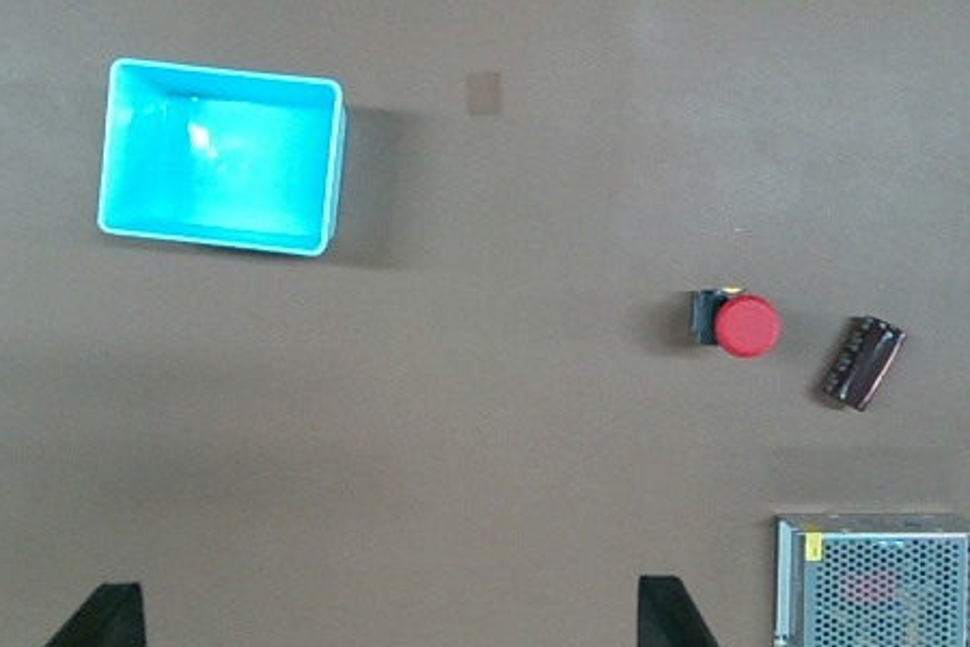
The red button, relative to the gripper: left side or right side?
Answer: From what I can see, right.
What depth would a depth sensor at the camera report for the red button? Round it.
Answer: Roughly 50 centimetres from the viewpoint.
Looking through the gripper camera, what's the vertical distance between the gripper's aim line and the red button? Round it.
Answer: Nudge it 1 centimetre up.
